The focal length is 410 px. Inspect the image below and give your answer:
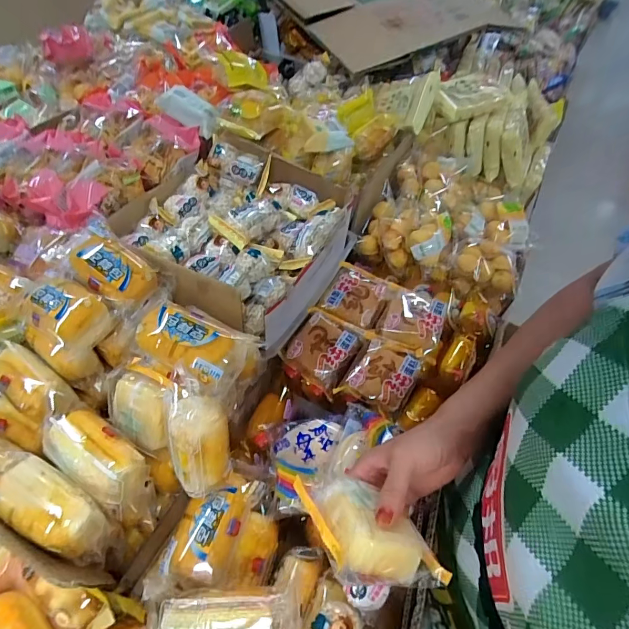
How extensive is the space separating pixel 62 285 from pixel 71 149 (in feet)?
0.890

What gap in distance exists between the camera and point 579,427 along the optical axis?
23.9 centimetres

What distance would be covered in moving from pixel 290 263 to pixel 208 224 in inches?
5.01

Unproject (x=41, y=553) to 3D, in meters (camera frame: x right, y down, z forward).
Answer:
(-0.234, 0.204, 0.353)

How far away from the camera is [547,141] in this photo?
0.950 m

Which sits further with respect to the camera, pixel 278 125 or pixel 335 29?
pixel 335 29

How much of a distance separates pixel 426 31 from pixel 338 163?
1.473 ft

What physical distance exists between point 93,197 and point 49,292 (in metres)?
0.177

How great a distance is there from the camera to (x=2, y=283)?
49.6cm

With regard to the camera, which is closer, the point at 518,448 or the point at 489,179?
the point at 518,448

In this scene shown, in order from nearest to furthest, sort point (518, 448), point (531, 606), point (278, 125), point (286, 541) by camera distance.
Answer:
point (531, 606) < point (518, 448) < point (286, 541) < point (278, 125)

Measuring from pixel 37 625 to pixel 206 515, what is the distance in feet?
0.521

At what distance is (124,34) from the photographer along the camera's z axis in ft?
3.098

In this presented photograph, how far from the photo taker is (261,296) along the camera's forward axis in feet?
1.828

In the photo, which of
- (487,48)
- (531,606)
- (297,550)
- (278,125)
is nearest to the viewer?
(531,606)

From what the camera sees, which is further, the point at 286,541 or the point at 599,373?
the point at 286,541

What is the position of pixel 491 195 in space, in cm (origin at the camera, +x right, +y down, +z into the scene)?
(35.6, -24.0, 83.1)

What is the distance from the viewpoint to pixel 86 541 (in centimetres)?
35.9

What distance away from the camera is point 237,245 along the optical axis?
57.8 centimetres

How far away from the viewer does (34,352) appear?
489 millimetres

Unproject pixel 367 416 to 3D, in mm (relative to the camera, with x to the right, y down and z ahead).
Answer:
(65, 124, 500)

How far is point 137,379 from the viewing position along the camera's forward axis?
438 mm

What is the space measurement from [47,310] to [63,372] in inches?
3.58
